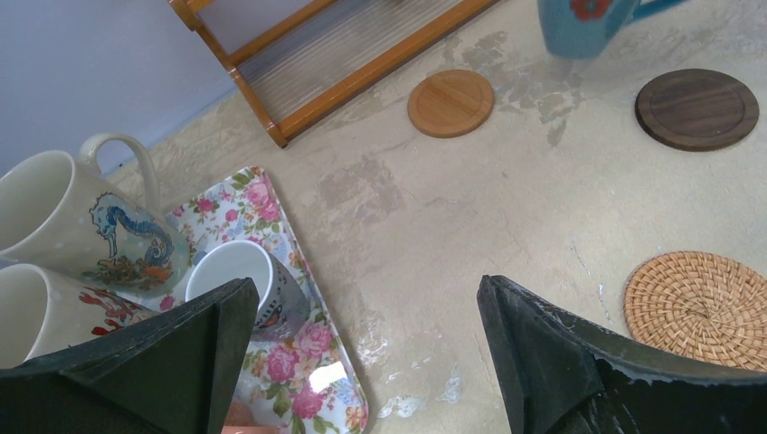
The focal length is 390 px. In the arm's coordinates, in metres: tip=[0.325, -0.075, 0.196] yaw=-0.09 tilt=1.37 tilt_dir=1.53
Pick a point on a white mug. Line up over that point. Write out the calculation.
White mug: pixel (60, 312)
Where the gripper would land: (440, 367)
Offset right in the image ≈ -0.214 m
Offset up in the image ≈ 0.019 m
Image right, in the arm's axes = (cos(yaw), sin(yaw)) = (cos(-0.09), sin(-0.09)) = (0.996, -0.090)
Image up, in the arm's axes = (-sin(yaw), cos(yaw)) = (0.090, 0.996)
Move = offset right × image right + offset up × image up = -0.214 × (0.996, -0.090) + 0.019 × (0.090, 0.996) = (-0.211, 0.038) m
Goal = tip + move = (0.325, -0.075) + (-0.211, 0.038) = (0.114, -0.037) m
Distance to move = √((-0.211)² + 0.038²) = 0.214 m
Lined up before the move (within 0.02 m)? 0.214 ≥ 0.02, so no
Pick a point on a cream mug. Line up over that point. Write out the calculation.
Cream mug: pixel (78, 230)
Where the gripper would land: (440, 367)
Offset right in the image ≈ -0.248 m
Offset up in the image ≈ 0.088 m
Image right, in the arm's axes = (cos(yaw), sin(yaw)) = (cos(-0.09), sin(-0.09)) = (0.996, -0.090)
Image up, in the arm's axes = (-sin(yaw), cos(yaw)) = (0.090, 0.996)
Move = offset right × image right + offset up × image up = -0.248 × (0.996, -0.090) + 0.088 × (0.090, 0.996) = (-0.239, 0.110) m
Goal = tip + move = (0.325, -0.075) + (-0.239, 0.110) = (0.086, 0.035) m
Distance to move = √((-0.239)² + 0.110²) = 0.263 m
Lined up before the move (within 0.02 m)? 0.263 ≥ 0.02, so no
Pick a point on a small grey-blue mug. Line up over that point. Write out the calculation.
Small grey-blue mug: pixel (582, 23)
Where the gripper would land: (440, 367)
Offset right in the image ≈ 0.135 m
Offset up in the image ≈ 0.212 m
Image right, in the arm's axes = (cos(yaw), sin(yaw)) = (cos(-0.09), sin(-0.09)) = (0.996, -0.090)
Image up, in the arm's axes = (-sin(yaw), cos(yaw)) = (0.090, 0.996)
Move = offset right × image right + offset up × image up = 0.135 × (0.996, -0.090) + 0.212 × (0.090, 0.996) = (0.154, 0.199) m
Goal = tip + move = (0.325, -0.075) + (0.154, 0.199) = (0.479, 0.124) m
Distance to move = √(0.154² + 0.199²) = 0.252 m
Lined up before the move (within 0.02 m)? 0.252 ≥ 0.02, so no
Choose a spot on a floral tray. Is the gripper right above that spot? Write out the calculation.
Floral tray: pixel (299, 389)
Where the gripper would land: (440, 367)
Offset right in the image ≈ -0.115 m
Offset up in the image ≈ -0.011 m
Image right, in the arm's axes = (cos(yaw), sin(yaw)) = (cos(-0.09), sin(-0.09)) = (0.996, -0.090)
Image up, in the arm's axes = (-sin(yaw), cos(yaw)) = (0.090, 0.996)
Move = offset right × image right + offset up × image up = -0.115 × (0.996, -0.090) + (-0.011) × (0.090, 0.996) = (-0.116, -0.001) m
Goal = tip + move = (0.325, -0.075) + (-0.116, -0.001) = (0.209, -0.076) m
Distance to move = √((-0.116)² + (-0.001)²) = 0.116 m
Lined up (within 0.02 m)? 0.116 ≥ 0.02, so no
